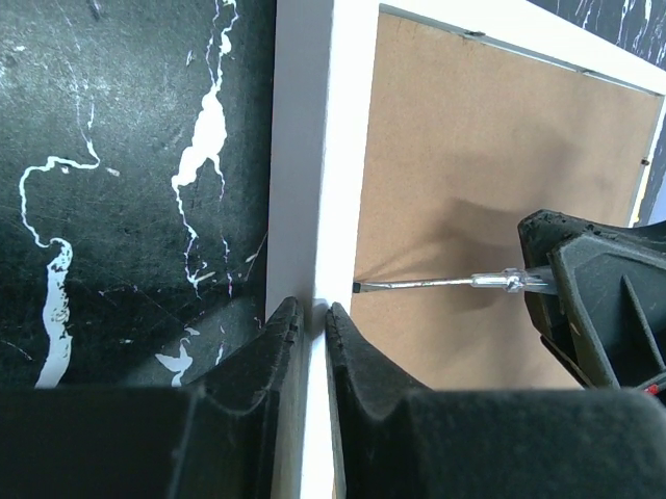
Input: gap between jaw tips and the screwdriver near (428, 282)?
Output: The straight-line distance between the gripper tips and the screwdriver near (428, 282) is 8.1 centimetres.
